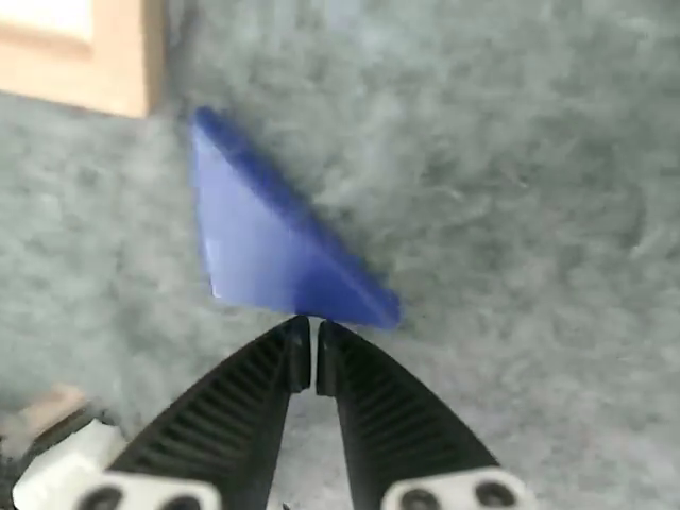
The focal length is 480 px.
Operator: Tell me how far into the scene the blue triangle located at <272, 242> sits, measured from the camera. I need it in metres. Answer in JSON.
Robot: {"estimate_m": 0.114}
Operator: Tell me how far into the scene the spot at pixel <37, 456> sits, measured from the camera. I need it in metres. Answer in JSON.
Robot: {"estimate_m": 0.173}
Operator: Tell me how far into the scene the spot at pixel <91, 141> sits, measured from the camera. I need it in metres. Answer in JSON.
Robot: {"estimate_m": 0.110}
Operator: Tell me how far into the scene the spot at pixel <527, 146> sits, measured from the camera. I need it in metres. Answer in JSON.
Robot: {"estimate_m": 0.097}
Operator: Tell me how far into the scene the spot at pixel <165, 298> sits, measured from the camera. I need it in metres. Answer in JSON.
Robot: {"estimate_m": 0.132}
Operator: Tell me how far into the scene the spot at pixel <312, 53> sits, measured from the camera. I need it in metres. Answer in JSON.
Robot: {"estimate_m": 0.093}
